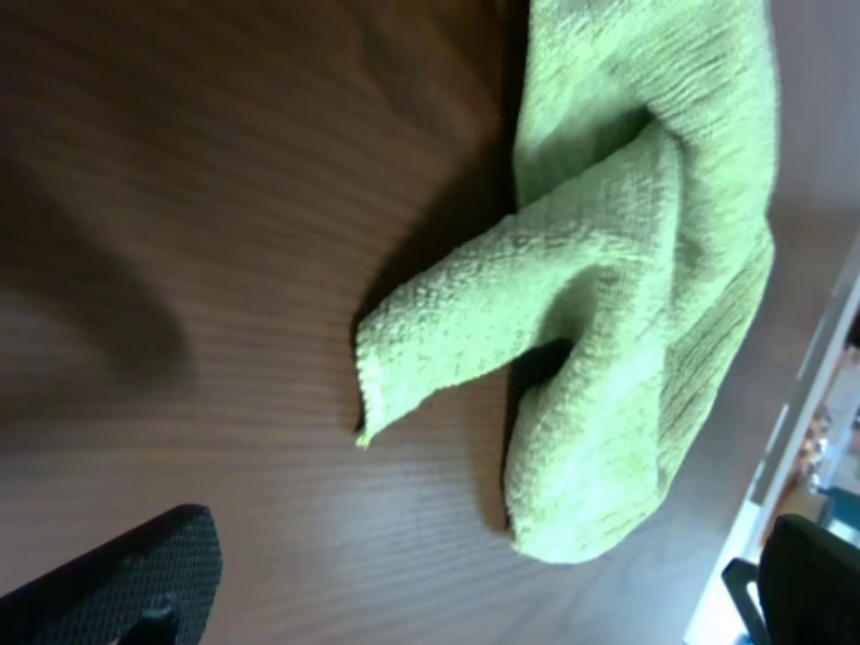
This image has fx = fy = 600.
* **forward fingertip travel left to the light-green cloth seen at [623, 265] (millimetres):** 94
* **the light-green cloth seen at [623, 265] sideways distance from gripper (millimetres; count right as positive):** +41
